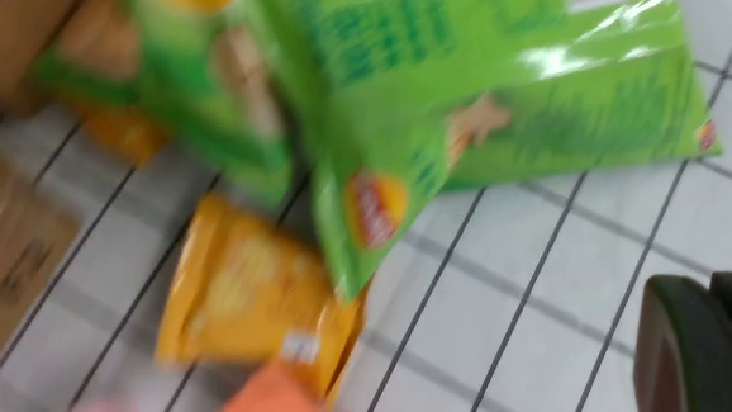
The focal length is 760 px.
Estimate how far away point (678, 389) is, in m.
0.091
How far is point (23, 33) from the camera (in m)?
0.351
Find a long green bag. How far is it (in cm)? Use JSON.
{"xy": [507, 66], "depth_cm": 30.1}
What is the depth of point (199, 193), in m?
0.374
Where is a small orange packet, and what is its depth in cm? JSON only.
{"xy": [255, 294], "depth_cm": 33.1}
